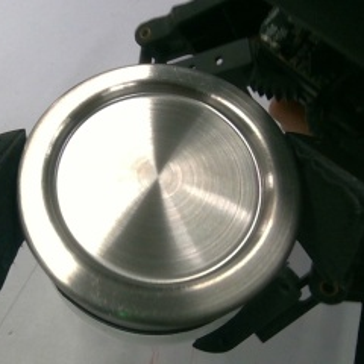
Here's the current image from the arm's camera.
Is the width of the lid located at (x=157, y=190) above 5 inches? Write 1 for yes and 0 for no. 0
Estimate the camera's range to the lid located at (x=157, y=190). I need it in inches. 3.3 inches
